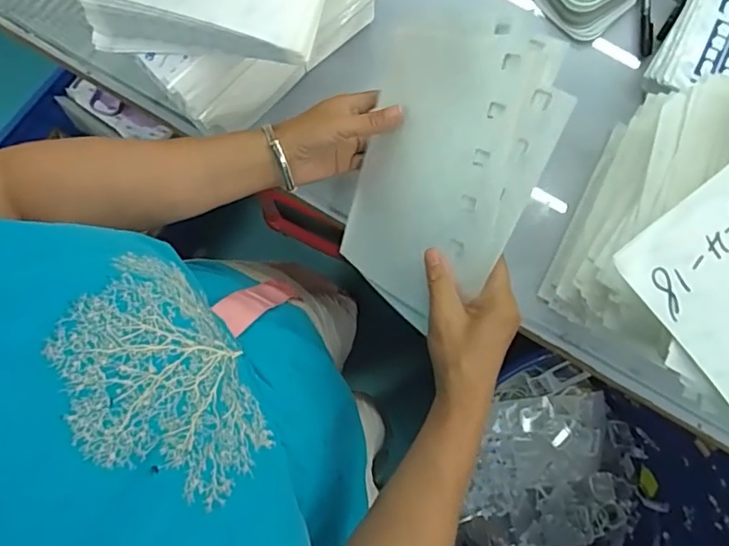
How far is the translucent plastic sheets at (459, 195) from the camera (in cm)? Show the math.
Opposite edges: (555, 39), (415, 328)
Physical size ~ 27.1 cm
Apparent size = sqrt((555 - 415)**2 + (328 - 39)**2) = 321 px
Focal length ~ 550 px
Depth = focal length * physical size / apparent size = 550 * 27.1 / 321 = 46.4 cm
